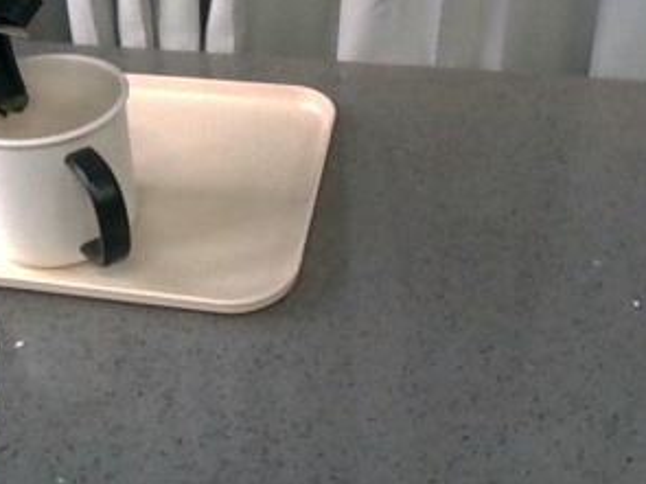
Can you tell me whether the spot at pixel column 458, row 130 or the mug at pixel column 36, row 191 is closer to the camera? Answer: the mug at pixel column 36, row 191
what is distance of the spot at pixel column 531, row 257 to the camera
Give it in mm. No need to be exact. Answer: 492 millimetres
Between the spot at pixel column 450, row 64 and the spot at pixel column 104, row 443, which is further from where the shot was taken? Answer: the spot at pixel column 450, row 64
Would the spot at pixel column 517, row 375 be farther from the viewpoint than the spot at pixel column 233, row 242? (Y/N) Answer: N
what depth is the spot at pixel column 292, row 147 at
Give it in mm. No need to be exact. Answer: 578 millimetres
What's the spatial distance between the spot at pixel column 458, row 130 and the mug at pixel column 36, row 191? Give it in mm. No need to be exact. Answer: 298 millimetres
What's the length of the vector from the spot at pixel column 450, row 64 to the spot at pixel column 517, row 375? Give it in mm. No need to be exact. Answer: 313 millimetres
